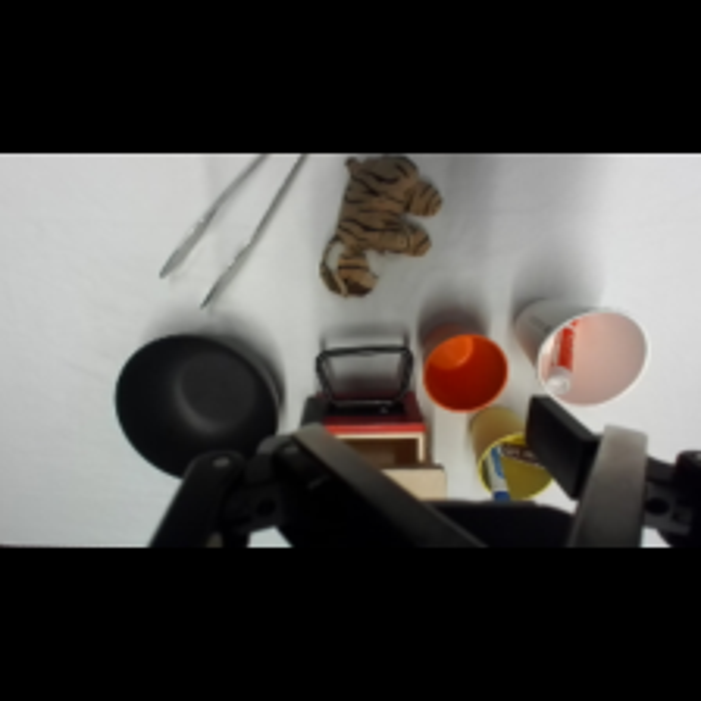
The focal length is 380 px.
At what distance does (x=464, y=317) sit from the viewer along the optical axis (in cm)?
42.1

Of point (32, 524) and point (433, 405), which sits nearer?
point (433, 405)

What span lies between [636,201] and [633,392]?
21.3 cm

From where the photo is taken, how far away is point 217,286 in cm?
41.8

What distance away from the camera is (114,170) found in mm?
382

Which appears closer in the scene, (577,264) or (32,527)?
(577,264)

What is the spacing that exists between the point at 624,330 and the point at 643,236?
117 millimetres

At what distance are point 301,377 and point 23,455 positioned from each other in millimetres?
389

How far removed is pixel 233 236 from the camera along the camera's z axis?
0.399 meters

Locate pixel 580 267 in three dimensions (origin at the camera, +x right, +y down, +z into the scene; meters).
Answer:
(0.242, -0.093, 0.400)

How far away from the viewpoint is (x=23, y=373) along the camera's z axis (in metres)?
0.457

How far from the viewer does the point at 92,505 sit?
52.0cm

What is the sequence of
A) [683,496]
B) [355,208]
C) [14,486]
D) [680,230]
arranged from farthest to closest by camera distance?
[14,486] → [680,230] → [355,208] → [683,496]

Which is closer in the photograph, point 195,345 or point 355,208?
point 355,208

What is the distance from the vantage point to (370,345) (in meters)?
0.434

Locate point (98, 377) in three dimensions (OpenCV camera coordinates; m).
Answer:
(-0.305, 0.026, 0.456)

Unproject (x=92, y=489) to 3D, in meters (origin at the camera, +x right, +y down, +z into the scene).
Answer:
(-0.350, 0.182, 0.511)

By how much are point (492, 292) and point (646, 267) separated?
159mm

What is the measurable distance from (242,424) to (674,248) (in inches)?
20.04

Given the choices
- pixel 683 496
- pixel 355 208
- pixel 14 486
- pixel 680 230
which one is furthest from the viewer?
pixel 14 486

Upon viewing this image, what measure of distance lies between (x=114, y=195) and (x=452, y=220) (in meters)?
0.349

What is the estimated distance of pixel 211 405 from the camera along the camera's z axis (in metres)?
0.452

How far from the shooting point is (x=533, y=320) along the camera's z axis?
38.1cm
